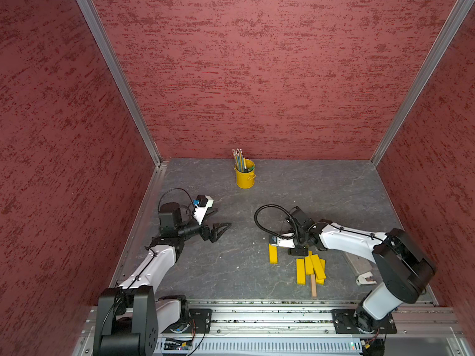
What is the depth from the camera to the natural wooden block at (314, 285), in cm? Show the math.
Edge pixels: (313, 274), (314, 296)
Actual size ≈ 7.5 cm
Apparent size = √((314 - 313)² + (296 - 274)²) = 22 px
Focal length ≈ 230 px
Depth = focal length · actual size / apparent size = 230 · 7.5 / 22 = 78.4 cm
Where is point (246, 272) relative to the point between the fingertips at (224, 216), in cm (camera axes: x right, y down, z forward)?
8.1, 21.7, 3.1
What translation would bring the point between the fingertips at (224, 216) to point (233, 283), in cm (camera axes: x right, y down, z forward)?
3.4, 24.7, 0.6
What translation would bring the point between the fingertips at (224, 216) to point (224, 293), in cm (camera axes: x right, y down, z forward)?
0.5, 27.5, -0.9
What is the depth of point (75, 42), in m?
0.698
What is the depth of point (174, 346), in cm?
72.9
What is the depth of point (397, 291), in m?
0.483
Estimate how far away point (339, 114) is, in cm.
104.2
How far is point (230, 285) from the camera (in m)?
0.830
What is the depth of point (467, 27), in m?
0.729
